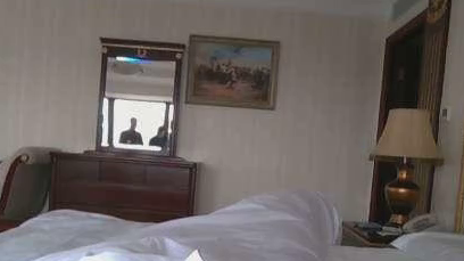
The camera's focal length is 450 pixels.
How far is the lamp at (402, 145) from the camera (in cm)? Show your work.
Actual span ≈ 56.7 cm
Edge pixels: (393, 109), (417, 199)
Span in pixels = √((417 − 393)² + (199 − 109)²) = 93 px
Distance = focal length × actual span ÷ span in pixels = 450 × 56.7 ÷ 93 = 274.4 cm
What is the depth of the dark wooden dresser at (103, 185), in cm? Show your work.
Actual span ≈ 113.3 cm
Edge pixels: (52, 182), (194, 192)
Span in pixels = √((194 − 52)² + (192 − 182)²) = 142 px
Distance = focal length × actual span ÷ span in pixels = 450 × 113.3 ÷ 142 = 359.0 cm
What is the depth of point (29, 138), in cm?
398.9
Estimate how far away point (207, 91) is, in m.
3.987
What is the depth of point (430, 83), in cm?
297.9
